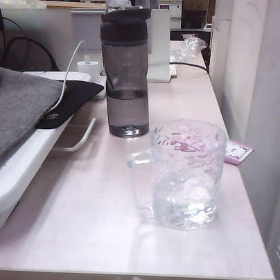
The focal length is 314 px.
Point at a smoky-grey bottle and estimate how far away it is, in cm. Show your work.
Position in the image: (127, 69)
Endpoints: (105, 72), (147, 72)
Size in the image = 147 - 105 = 42 px
Real size ≈ 6.5 cm
Distance from the camera = focal length × real size / size in the image = 314 × 6.5 / 42 = 48.6 cm
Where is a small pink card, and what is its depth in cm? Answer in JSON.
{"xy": [238, 152], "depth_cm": 47.4}
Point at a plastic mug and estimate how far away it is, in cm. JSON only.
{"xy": [188, 173], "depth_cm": 30.0}
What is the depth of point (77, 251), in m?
0.315
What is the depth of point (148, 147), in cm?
50.2
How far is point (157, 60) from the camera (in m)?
0.781
